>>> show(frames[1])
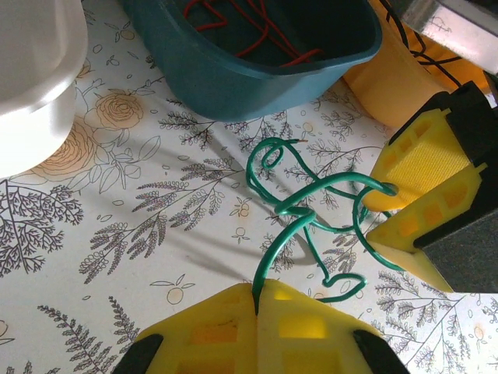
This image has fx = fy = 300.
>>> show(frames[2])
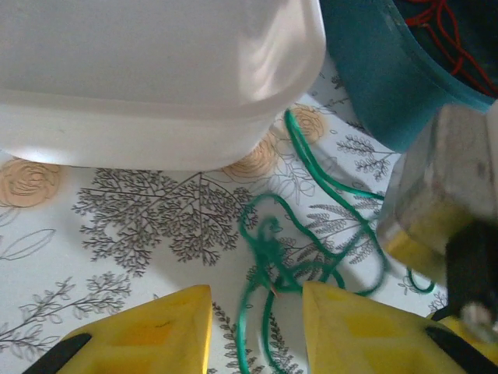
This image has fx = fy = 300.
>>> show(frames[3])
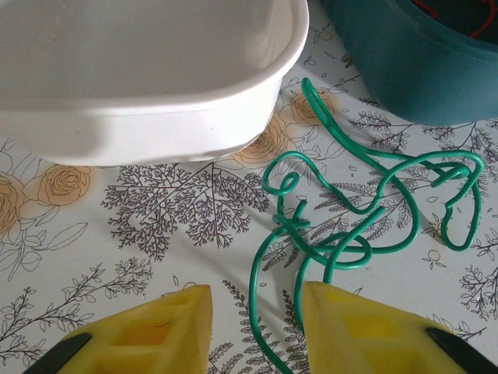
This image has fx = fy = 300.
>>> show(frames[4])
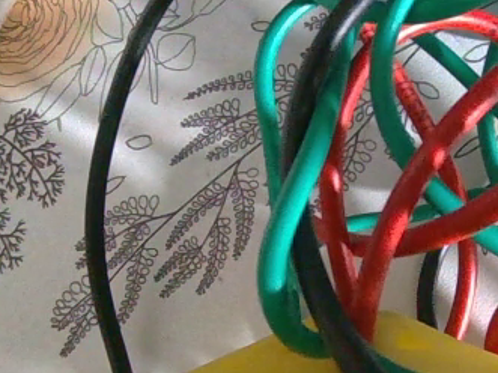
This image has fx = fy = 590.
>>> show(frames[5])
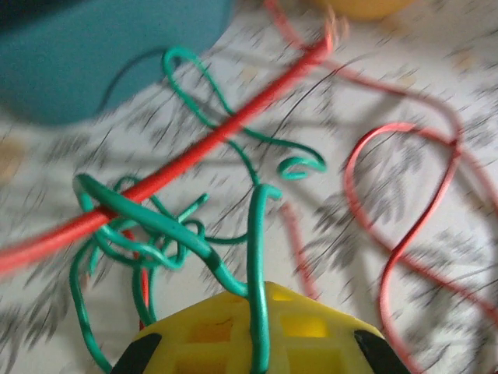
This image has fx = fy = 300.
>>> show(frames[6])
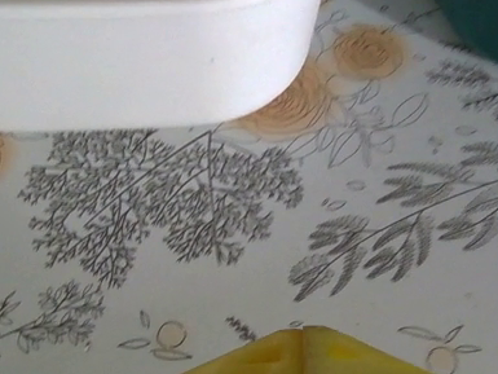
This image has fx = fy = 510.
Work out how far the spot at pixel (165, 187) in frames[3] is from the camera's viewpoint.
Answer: 0.161 m
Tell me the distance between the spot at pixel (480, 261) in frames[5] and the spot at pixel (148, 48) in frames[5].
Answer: 0.178 m
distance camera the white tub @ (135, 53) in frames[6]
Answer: 0.127 m
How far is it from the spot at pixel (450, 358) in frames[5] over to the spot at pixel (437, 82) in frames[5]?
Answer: 0.138 m
